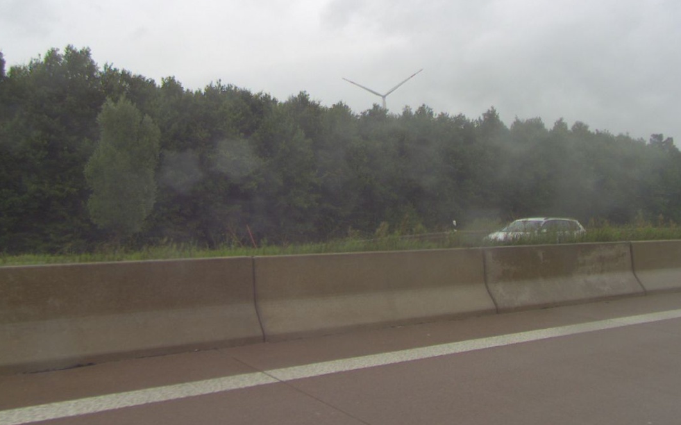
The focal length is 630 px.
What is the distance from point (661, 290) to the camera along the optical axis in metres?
10.8

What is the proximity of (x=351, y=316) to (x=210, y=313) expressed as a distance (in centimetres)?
168

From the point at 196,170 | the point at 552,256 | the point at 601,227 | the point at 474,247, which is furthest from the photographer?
the point at 196,170

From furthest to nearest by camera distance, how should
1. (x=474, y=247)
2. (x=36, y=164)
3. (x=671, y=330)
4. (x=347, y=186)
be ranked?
(x=347, y=186)
(x=36, y=164)
(x=474, y=247)
(x=671, y=330)

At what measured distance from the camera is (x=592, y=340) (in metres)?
7.01

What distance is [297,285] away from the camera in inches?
266

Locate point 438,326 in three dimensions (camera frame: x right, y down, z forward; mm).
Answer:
(1089, 1241, 7468)

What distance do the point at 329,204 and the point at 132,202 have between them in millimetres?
31460

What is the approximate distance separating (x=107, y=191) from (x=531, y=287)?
31.3m

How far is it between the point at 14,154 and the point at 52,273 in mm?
48737

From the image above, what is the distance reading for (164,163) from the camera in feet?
175

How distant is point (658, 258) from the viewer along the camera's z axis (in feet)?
37.5

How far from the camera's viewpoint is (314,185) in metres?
66.4

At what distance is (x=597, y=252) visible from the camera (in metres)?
10.2

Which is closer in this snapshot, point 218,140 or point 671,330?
point 671,330

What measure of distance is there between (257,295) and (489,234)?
3.97 m

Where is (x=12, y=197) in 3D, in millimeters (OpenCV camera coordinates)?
(-25715, -1067, 46660)

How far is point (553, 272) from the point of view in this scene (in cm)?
961

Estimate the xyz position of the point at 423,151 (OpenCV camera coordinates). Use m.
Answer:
(9.44, -6.87, 75.59)

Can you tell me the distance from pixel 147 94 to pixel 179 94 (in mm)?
3033

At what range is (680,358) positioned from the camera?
6.26 metres

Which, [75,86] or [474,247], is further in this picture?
[75,86]

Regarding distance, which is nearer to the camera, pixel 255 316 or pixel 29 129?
pixel 255 316
